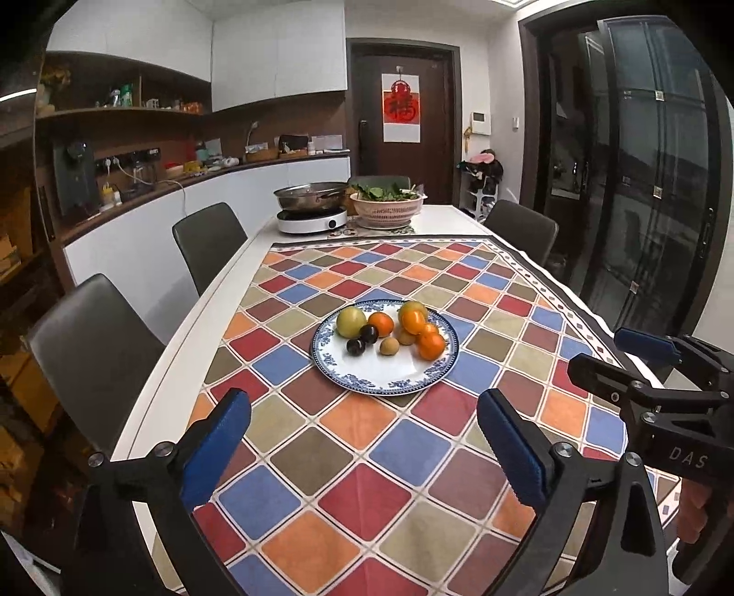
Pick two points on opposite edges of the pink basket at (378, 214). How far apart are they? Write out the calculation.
Actual span ≈ 20.6 cm
Edges: (356, 210), (418, 212)
Span in the image = √((418 − 356)² + (212 − 210)²) = 62 px
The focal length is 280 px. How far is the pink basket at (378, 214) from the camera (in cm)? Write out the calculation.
Depth = focal length × actual span / span in the image = 280 × 20.6 / 62 = 93.0 cm
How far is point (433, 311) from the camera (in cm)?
47.5
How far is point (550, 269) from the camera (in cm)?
183.6
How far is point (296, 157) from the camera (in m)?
1.82
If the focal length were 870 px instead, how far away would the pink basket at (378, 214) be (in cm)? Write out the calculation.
Depth = focal length × actual span / span in the image = 870 × 20.6 / 62 = 289.1 cm
